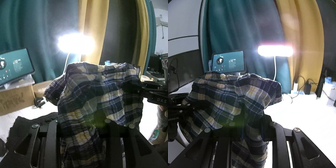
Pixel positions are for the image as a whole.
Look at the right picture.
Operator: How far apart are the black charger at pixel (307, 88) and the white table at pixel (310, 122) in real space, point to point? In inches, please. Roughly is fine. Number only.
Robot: 9
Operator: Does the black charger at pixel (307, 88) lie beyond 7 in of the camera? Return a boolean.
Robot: True
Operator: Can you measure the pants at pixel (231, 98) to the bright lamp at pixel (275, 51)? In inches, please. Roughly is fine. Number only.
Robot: 11
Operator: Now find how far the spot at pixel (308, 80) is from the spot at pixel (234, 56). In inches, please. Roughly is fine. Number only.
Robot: 21
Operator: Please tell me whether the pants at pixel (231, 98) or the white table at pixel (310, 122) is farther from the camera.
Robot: white table
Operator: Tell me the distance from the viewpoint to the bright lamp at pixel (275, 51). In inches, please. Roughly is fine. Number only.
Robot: 12
